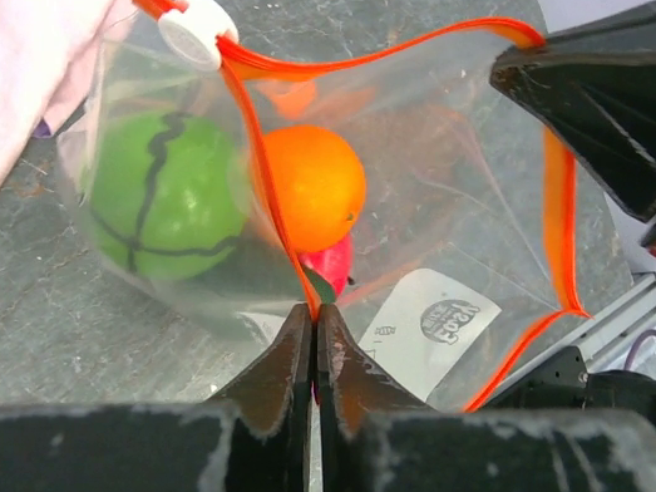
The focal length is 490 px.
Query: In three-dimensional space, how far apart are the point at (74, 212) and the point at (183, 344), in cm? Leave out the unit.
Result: 12
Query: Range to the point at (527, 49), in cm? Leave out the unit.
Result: 18
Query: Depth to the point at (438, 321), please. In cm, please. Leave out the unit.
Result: 47
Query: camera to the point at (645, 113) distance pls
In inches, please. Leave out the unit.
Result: 6
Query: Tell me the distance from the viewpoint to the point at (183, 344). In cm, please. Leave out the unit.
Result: 35
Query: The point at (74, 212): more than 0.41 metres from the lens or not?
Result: nope
